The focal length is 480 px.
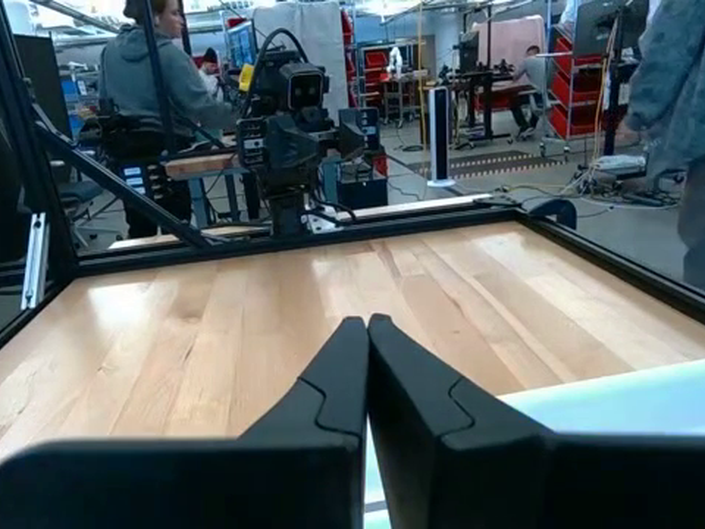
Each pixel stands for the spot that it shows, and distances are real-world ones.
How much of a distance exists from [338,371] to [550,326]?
432mm

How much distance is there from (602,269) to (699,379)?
0.267 m

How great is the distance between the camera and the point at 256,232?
75.7 cm

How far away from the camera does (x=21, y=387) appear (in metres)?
0.434

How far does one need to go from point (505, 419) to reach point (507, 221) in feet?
2.433

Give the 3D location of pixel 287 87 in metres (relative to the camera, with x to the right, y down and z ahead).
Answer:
(-0.079, -0.212, 0.567)

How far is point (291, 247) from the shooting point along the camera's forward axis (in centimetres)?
73.7

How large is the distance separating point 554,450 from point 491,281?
0.548 m

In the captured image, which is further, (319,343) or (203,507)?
(319,343)

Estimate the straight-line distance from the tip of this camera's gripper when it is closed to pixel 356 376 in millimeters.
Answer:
35

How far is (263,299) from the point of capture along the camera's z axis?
572 mm

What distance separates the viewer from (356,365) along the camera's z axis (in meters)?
0.079

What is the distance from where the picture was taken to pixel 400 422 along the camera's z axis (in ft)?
0.247

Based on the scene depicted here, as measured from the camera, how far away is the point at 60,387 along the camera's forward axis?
430mm

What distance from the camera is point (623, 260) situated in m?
0.561

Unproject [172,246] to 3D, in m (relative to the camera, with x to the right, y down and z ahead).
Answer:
(-0.291, -0.030, 0.750)

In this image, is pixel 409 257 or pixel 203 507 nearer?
pixel 203 507

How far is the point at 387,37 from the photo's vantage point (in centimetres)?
439.8

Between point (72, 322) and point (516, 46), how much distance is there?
468.5 centimetres

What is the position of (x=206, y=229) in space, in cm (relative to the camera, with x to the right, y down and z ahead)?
(-25.9, -6.1, 82.8)

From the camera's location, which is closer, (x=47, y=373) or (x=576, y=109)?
(x=47, y=373)

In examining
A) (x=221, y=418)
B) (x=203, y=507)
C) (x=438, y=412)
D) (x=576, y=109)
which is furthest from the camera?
(x=576, y=109)

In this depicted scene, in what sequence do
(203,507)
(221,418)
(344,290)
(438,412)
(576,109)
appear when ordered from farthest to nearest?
(576,109), (344,290), (221,418), (438,412), (203,507)

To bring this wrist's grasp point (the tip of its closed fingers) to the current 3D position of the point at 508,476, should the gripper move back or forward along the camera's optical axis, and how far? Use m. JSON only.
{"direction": "back", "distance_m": 0.066}

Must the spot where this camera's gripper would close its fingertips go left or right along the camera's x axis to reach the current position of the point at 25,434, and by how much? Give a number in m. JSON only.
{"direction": "left", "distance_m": 0.271}

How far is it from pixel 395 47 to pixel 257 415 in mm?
4563

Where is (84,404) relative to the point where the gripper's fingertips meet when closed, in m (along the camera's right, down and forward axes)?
(-0.238, 0.104, 0.290)
